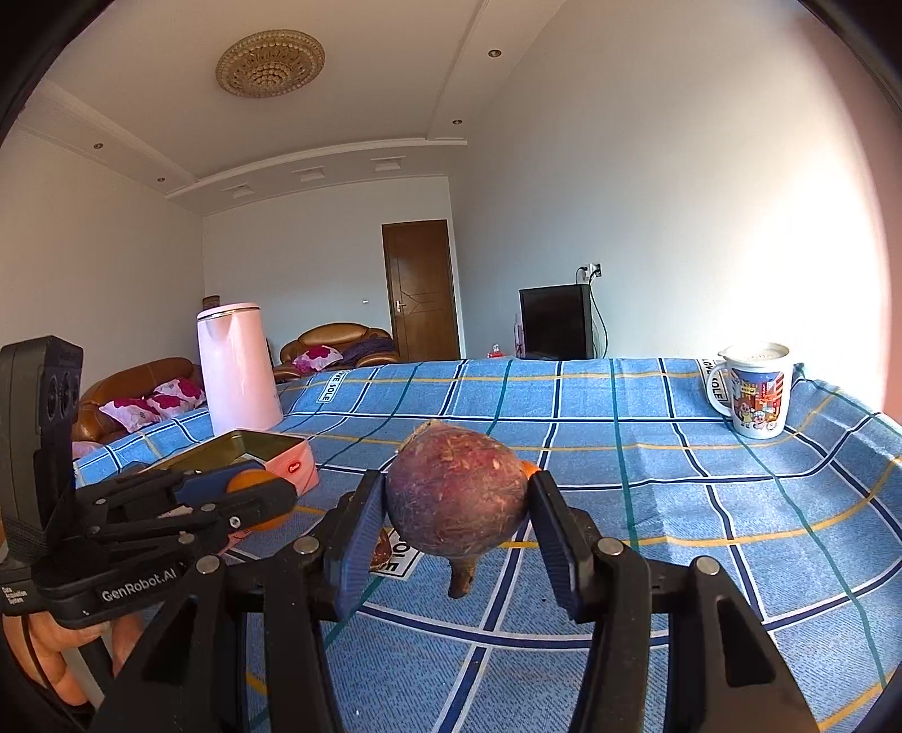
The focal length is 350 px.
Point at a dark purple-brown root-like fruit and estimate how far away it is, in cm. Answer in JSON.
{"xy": [455, 487], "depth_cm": 9.8}
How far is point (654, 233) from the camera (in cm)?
119.4
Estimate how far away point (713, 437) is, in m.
0.309
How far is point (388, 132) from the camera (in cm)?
289.1
